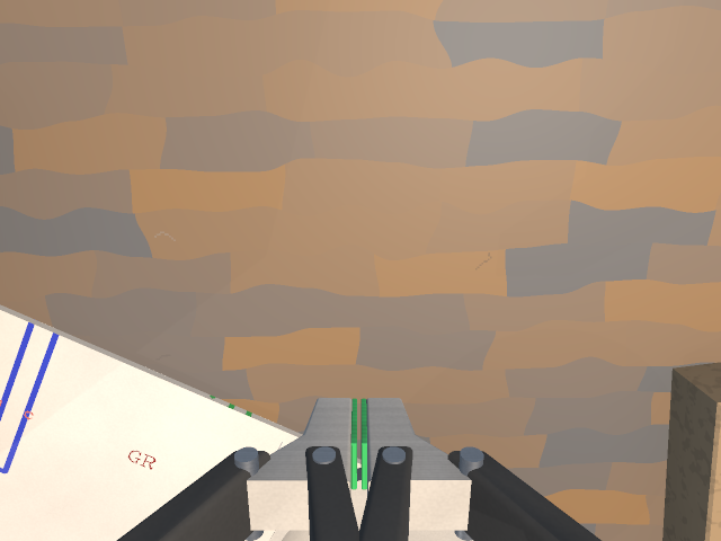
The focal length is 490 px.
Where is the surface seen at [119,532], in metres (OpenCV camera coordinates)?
(-0.082, 0.089, 0.167)

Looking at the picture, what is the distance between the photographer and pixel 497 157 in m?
0.135

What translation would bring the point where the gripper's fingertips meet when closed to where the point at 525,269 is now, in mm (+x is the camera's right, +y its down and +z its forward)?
(49, -37, 23)

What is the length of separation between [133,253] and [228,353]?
4.0cm

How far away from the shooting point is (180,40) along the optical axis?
125 millimetres

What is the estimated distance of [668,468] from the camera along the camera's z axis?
0.160 meters

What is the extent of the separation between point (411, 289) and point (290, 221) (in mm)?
41

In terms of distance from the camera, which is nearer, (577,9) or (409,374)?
(577,9)

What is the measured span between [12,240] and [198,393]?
0.069 meters

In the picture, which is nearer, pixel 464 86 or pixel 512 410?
pixel 464 86

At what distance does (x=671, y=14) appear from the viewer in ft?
0.410

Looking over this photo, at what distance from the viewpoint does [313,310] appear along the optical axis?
0.147 meters

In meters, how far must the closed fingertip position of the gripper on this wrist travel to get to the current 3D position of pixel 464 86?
0.090

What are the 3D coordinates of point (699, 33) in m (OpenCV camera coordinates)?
(0.087, -0.061, 0.126)

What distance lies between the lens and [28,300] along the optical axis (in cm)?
14.5

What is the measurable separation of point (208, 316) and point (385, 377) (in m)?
0.057

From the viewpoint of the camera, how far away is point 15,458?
0.518 feet

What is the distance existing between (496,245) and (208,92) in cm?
8.9

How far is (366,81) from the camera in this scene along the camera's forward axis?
129 millimetres

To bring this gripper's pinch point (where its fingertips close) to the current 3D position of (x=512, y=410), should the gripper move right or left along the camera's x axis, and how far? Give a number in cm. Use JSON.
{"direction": "right", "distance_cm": 4.9}

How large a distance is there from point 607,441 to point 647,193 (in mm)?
82

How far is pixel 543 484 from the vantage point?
166 mm

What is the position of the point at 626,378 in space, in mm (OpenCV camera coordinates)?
(84, 34, 155)
